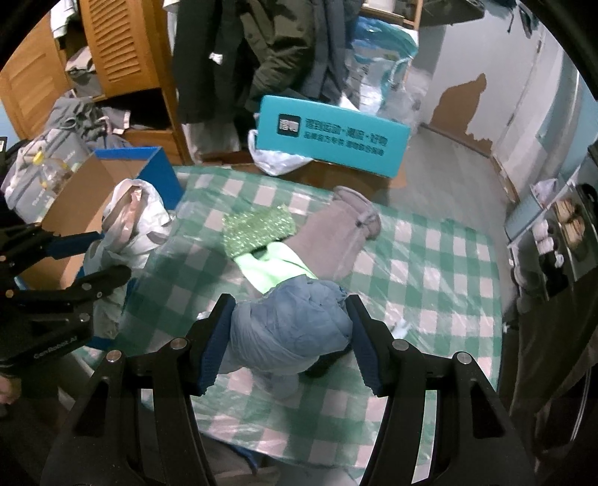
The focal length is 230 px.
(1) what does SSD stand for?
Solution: Solid-state drive
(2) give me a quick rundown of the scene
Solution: A cluttered room with a table under a checked plastic cover, with several bunched or rolled fabric items on it. Black gripper jaws reach in from the bottom, and there's an open cardboard box with plastic bags on the left. Dark clothes hang at the back and a shoe rack stands on the right.
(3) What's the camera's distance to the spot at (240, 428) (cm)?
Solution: 19.8
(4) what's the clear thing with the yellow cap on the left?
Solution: It's a clear plastic bottle with yellowish liquid in it.
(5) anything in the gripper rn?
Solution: A bundled blue-grey cloth
